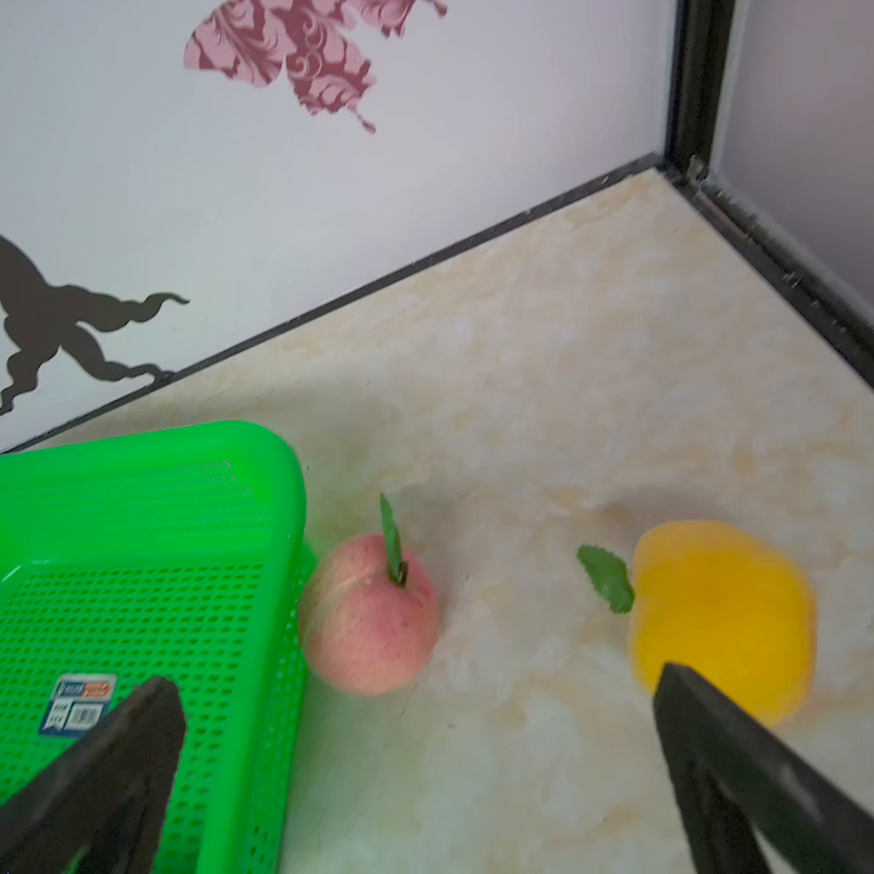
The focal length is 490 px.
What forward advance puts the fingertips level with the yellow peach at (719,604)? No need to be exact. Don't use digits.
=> Eight centimetres.
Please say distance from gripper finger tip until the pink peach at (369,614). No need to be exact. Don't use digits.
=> Fifteen centimetres.
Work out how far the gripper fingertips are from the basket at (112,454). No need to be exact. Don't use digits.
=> Thirty centimetres.
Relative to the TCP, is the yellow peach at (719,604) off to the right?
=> Yes.
